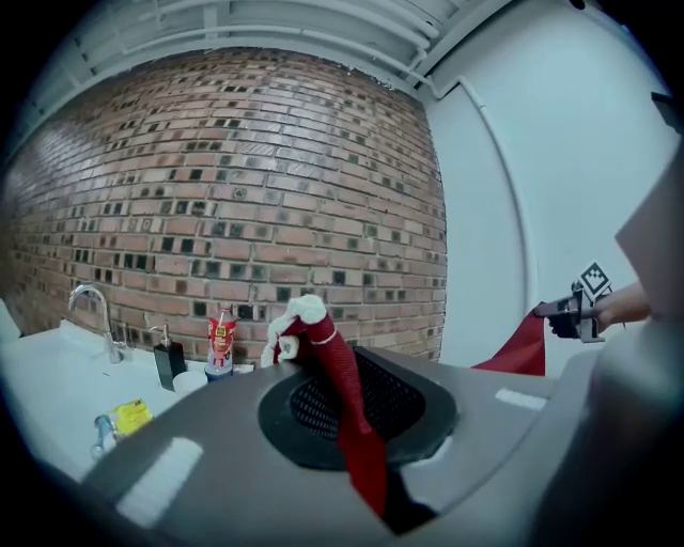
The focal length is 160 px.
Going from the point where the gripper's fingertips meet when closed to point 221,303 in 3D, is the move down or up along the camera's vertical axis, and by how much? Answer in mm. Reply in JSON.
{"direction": "down", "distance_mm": 41}

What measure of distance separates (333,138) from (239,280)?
638mm

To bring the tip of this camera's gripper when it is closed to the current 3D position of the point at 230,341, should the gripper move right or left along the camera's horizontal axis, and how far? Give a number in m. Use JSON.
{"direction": "left", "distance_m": 0.286}

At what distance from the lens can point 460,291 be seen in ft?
2.223

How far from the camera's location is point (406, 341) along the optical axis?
646 millimetres

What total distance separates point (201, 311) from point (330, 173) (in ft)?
2.057

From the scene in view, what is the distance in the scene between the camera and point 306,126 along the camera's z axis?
503mm

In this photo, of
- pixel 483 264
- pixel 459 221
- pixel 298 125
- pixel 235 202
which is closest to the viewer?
pixel 235 202

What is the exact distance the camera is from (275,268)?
465 mm

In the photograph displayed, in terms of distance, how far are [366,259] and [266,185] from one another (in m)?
0.422

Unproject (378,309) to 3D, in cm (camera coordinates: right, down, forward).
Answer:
(12.5, 14.2, 59.6)

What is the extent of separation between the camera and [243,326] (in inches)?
16.67

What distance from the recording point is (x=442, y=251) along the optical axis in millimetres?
748

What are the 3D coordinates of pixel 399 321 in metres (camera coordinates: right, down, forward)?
(0.219, 0.203, 0.631)

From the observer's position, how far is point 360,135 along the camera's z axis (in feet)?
1.942

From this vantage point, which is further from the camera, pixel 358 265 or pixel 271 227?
pixel 358 265

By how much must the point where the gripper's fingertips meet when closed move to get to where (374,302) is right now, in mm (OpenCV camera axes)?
(98, 62, 479)

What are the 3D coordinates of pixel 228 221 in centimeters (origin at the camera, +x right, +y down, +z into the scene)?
(-35.5, -15.2, 41.2)

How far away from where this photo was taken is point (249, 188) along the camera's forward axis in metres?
0.435

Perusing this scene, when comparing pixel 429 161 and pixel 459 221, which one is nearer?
pixel 459 221

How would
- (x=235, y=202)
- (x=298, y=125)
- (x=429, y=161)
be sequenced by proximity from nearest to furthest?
(x=235, y=202) < (x=298, y=125) < (x=429, y=161)

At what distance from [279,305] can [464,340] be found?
2.621 feet

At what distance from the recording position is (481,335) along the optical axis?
21.55 inches

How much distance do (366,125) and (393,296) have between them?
0.799 meters

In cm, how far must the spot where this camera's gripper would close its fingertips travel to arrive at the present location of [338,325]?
44.6

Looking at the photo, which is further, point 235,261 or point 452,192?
point 452,192

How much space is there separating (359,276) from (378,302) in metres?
0.130
